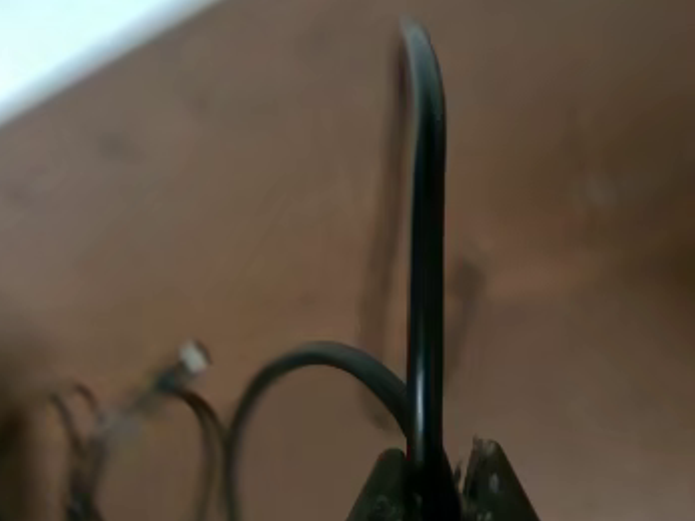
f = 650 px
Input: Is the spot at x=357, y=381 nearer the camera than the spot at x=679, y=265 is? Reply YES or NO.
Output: NO
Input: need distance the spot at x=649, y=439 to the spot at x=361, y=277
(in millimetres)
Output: Somewhere around 179 millimeters.
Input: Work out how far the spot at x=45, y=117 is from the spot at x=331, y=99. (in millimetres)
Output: Close to 301 millimeters.
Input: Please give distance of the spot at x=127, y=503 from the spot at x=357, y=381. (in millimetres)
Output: The distance is about 172 millimeters.
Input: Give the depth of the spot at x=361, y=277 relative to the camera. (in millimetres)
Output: It's roughly 382 millimeters from the lens.
